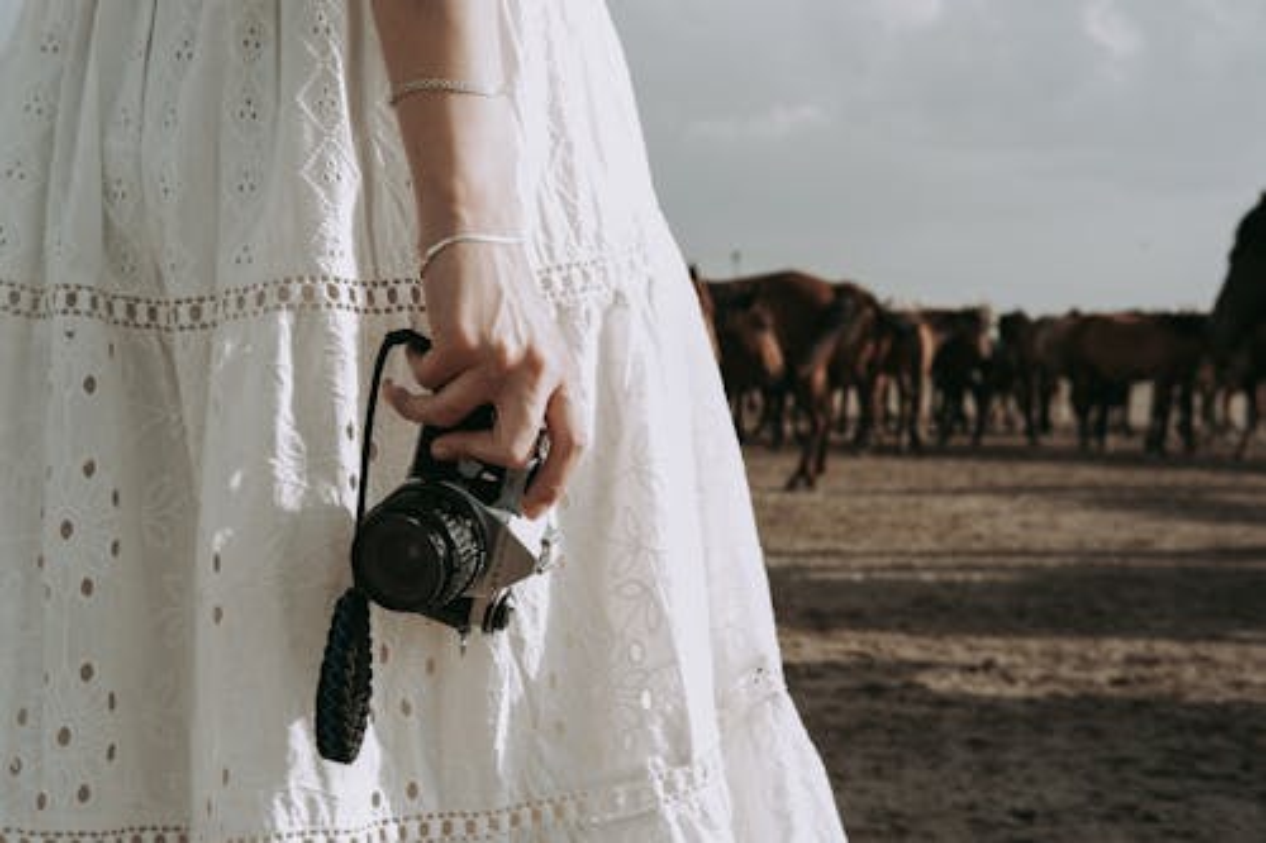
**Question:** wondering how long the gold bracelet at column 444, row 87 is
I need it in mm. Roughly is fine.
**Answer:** 65

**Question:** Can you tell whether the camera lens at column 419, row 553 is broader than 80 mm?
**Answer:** No.

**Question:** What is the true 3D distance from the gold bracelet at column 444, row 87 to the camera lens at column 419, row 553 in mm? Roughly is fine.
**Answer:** 274

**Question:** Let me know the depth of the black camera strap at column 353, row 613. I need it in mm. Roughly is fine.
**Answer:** 1195

